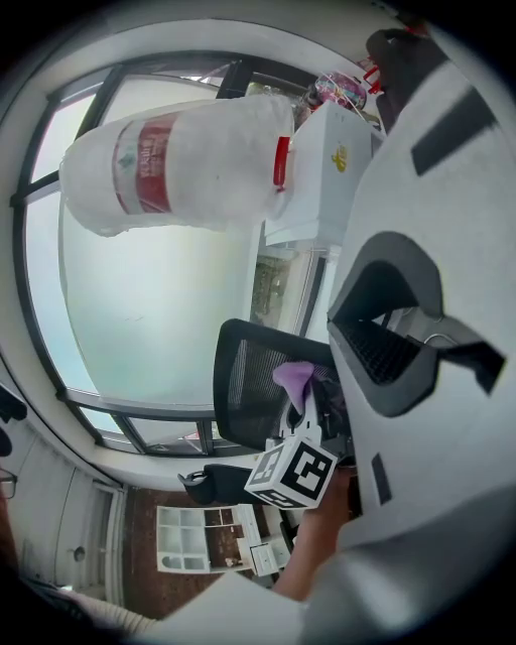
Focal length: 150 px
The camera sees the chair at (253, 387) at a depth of 34 cm.
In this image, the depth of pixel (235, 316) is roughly 92 cm.
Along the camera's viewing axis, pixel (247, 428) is 42 cm out.
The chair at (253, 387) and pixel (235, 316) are 62 cm apart.
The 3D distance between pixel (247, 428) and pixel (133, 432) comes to 162 cm.
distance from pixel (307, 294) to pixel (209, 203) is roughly 85 cm
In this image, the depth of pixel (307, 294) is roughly 97 cm.
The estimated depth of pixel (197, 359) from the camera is 98 cm.
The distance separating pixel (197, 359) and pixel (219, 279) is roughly 55 cm.
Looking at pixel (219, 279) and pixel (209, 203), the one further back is pixel (219, 279).
